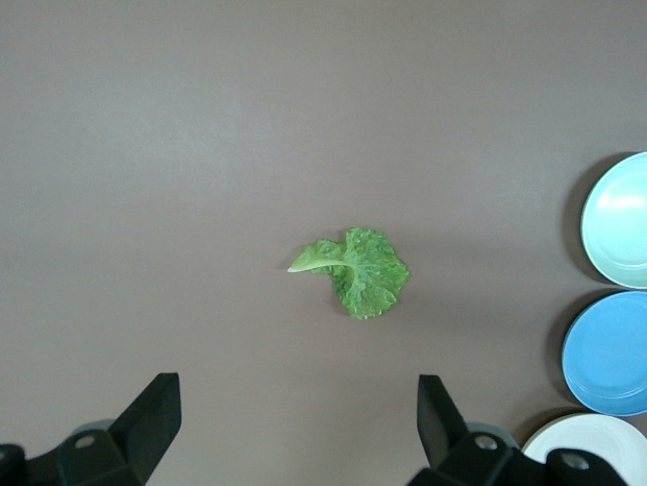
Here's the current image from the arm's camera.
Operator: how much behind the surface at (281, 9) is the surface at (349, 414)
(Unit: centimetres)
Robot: 8.5 cm.
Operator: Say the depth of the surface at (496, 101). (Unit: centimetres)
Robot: 57.3 cm.
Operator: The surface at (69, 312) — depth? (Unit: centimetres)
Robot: 60.3 cm.
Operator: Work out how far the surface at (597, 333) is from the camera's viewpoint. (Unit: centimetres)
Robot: 61.4 cm.
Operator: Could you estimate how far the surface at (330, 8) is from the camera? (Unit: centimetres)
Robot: 55.2 cm.
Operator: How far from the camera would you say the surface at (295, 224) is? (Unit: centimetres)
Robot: 59.2 cm.
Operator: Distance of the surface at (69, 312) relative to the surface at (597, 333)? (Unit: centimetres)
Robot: 80.5 cm.
